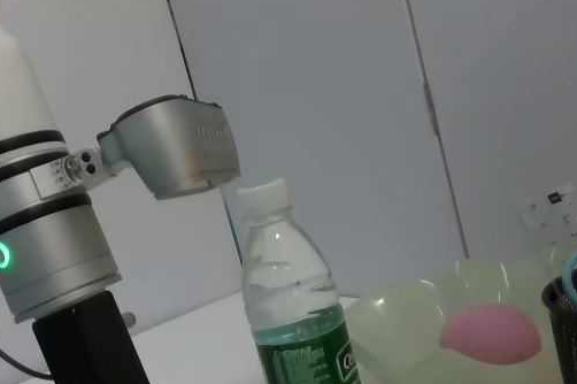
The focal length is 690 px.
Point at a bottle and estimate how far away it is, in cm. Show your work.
Location: (294, 309)
Edge pixels: (253, 335), (343, 310)
Size in pixels = sqrt((343 - 253)**2 + (335 - 310)**2) = 93 px
Physical size ~ 5.8 cm
Depth = focal length * physical size / size in pixels = 690 * 5.8 / 93 = 43.0 cm
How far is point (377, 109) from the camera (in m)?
0.675
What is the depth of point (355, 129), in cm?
71.0
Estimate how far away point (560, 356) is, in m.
0.315
